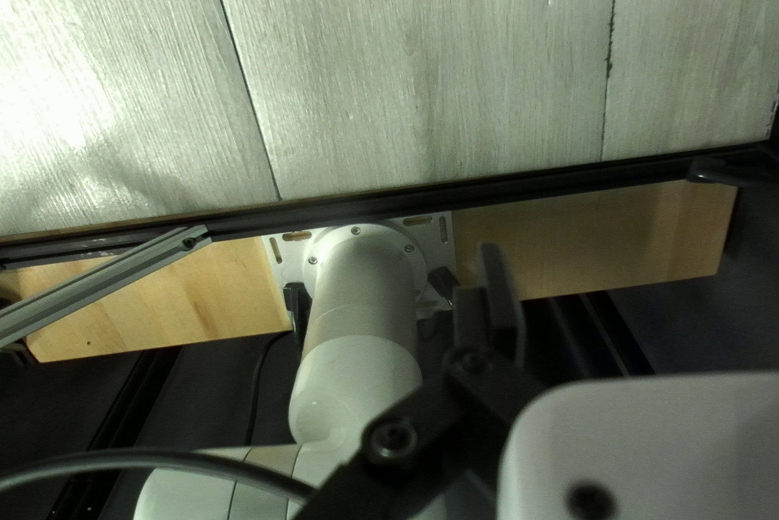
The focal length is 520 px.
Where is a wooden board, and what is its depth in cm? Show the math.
Position in the image: (636, 235)
Opposite edges: (457, 259), (727, 223)
Size in pixels = √((727 - 457)² + (259 - 223)²) = 272 px
Physical size ≈ 28.5 cm
Depth = focal length × physical size / size in pixels = 520 × 28.5 / 272 = 54.5 cm
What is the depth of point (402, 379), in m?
0.355
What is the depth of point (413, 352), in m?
0.391
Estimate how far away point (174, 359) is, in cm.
95.3
